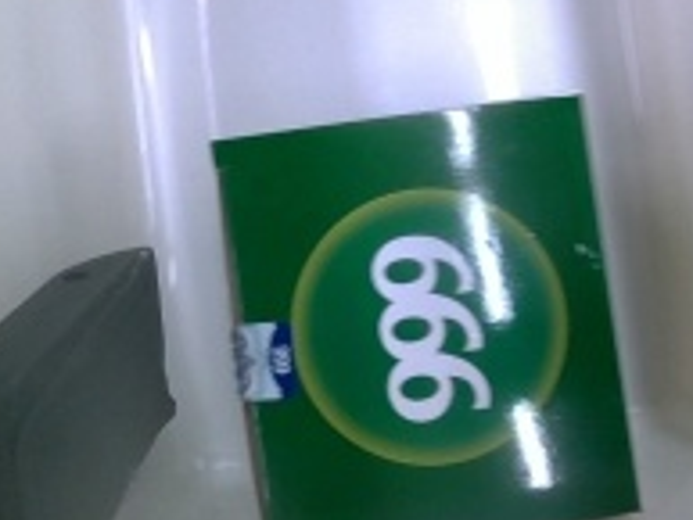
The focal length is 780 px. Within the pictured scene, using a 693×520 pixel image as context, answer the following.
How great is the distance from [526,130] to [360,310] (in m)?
0.05

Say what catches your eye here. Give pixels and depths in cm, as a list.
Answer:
- green box (425, 324): 15.2 cm

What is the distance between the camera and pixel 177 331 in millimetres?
240

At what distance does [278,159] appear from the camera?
6.11 inches

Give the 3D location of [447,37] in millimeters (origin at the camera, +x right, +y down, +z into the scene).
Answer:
(31, -68, 234)

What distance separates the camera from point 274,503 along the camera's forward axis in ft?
0.51

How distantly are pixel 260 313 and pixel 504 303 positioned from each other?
0.05 m

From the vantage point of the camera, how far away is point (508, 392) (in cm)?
15.1

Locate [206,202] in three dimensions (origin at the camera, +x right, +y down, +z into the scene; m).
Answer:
(-0.042, -0.018, 0.240)

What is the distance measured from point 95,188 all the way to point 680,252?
16.1 cm

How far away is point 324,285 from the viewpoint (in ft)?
0.51

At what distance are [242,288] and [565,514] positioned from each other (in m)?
0.08

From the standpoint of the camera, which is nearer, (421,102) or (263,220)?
(263,220)

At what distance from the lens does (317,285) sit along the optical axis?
15.4cm

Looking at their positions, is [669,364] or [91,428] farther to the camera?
[669,364]

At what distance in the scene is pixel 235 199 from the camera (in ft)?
0.51

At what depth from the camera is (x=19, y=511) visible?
0.228 feet

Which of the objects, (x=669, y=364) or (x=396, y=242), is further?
(x=669, y=364)
